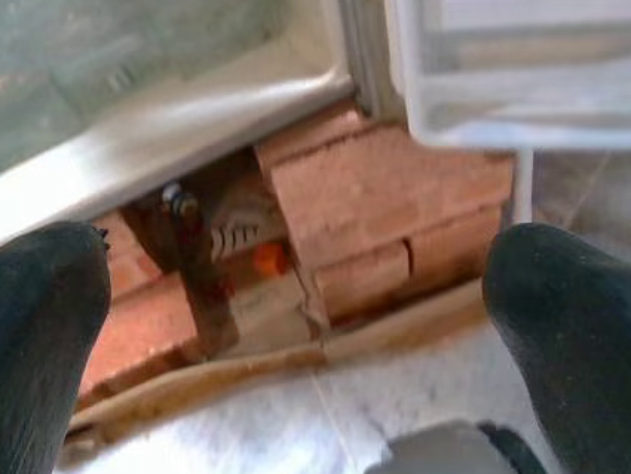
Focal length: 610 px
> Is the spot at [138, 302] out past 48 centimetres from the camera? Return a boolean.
true
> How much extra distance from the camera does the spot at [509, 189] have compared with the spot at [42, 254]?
50.0 centimetres
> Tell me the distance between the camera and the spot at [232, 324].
70.2 centimetres
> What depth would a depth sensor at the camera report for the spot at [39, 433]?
7.3 centimetres
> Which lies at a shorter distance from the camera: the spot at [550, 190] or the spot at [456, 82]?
the spot at [456, 82]
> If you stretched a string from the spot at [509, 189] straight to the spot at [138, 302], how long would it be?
40.4 centimetres
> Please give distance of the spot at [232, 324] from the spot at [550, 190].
40.4 centimetres
